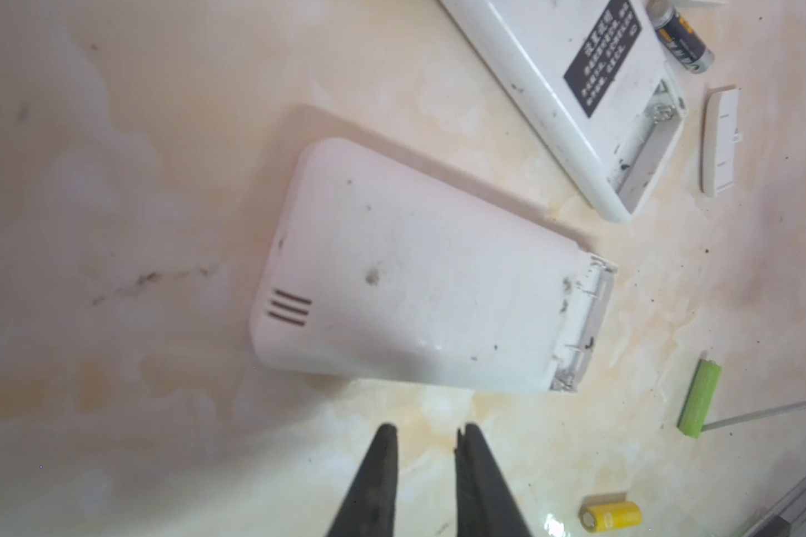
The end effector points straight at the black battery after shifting 106mm right and 86mm up.
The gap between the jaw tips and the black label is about 121mm.
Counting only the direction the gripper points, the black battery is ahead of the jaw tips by 107mm.
